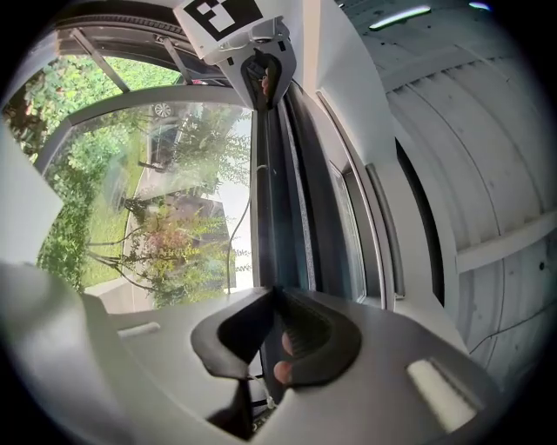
measured depth of the spot at pixel x=383, y=187: 60.8 cm.
the spot at pixel x=345, y=116-the spot at pixel x=358, y=214 closer to camera: The spot at pixel x=345, y=116.
farthest of the spot at pixel x=363, y=150 and the spot at pixel x=347, y=183: The spot at pixel x=347, y=183.
Distance (the spot at pixel x=345, y=116, the spot at pixel x=376, y=293): 83.4 cm.
